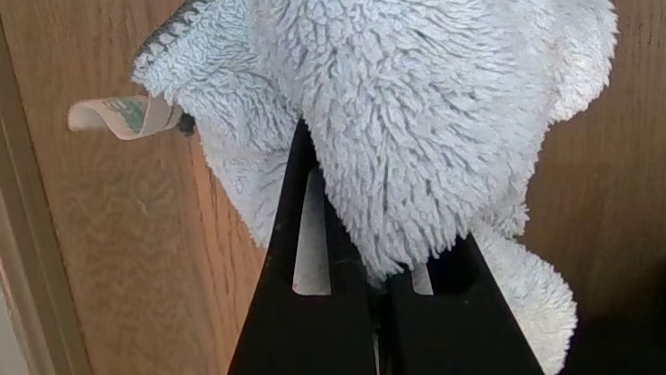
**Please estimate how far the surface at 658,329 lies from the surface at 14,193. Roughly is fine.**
580mm

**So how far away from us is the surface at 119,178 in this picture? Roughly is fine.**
496mm

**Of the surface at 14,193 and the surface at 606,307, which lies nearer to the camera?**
the surface at 14,193

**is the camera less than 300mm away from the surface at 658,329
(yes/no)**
no

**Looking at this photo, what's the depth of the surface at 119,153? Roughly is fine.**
486mm

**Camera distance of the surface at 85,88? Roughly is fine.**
459mm

